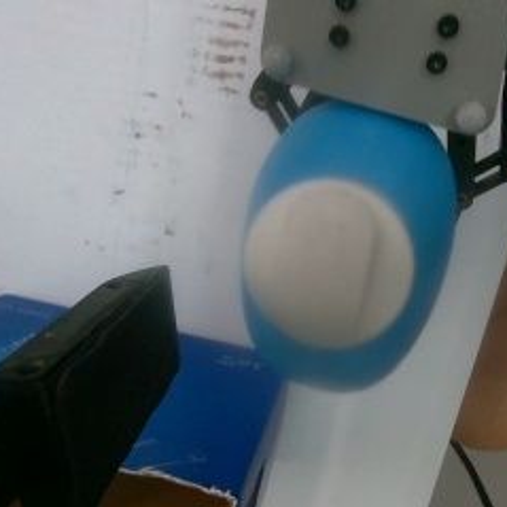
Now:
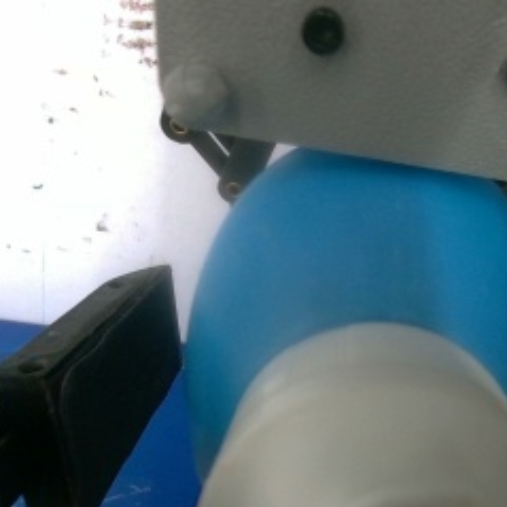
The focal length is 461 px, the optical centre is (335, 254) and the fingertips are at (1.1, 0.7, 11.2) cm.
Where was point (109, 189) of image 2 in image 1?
[180, 197]
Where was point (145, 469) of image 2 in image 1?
[194, 446]
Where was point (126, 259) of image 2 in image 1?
[187, 262]
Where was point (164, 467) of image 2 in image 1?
[210, 447]
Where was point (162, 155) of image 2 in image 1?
[228, 171]
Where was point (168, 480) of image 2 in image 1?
[220, 453]
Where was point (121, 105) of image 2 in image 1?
[199, 125]
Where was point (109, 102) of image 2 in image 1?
[188, 122]
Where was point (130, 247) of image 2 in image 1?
[192, 251]
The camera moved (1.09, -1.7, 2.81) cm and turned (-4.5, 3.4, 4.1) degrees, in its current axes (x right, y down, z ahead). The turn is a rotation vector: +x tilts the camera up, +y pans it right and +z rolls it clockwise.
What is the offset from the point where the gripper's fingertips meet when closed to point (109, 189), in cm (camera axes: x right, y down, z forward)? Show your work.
Match in image 1: (180, 197)
Lens distortion: small
With the camera's turn undone = (180, 197) rotated by (4.5, -3.4, -4.1) degrees = (142, 171)
Shift in x = 142 - 109 = 33 px
Pixels from centre = 142 - 335 = -193 px
Depth = (focal length × move right - pixels from centre × move ahead) / shift = (461 × 1.09 - (-193) × 2.81) / 33 = (502.49 - (-542.33)) / 33 = 1044.82 / 33 = 31.7 cm
Right of the camera ≈ -15.7 cm
Down from the camera ≈ -4.4 cm
From the fingertips = (right, down, depth) - fingertips = (-15.7, -4.4, 31.7) - (1.1, 0.7, 11.2) = (-16.8, -5.1, 20.5) cm
Would the fingertips close on that exact spot? no
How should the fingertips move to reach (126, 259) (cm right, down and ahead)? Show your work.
Match in image 1: (187, 262)
Lens distortion: small
With the camera's turn undone = (187, 262) rotated by (4.5, -3.4, -4.1) degrees = (156, 237)
Shift in x = 156 - 126 = 30 px
Pixels from centre = 156 - 335 = -179 px
Depth = (focal length × move right - pixels from centre × move ahead) / shift = (461 × 1.09 - (-179) × 2.81) / 30 = (502.49 - (-502.99)) / 30 = 1005.48 / 30 = 33.5 cm
Right of the camera = (x - centre x) × depth / focal length = (126 - 335) × 33.5 / 461 = -15.2 cm
Down from the camera = (y - centre y) × depth / focal length = (259 - 254) × 33.5 / 461 = 0.4 cm
From the fingertips = (right, down, depth) - fingertips = (-15.2, 0.4, 33.5) - (1.1, 0.7, 11.2) = (-16.3, -0.3, 22.3) cm
Would the fingertips close on that exact spot? no
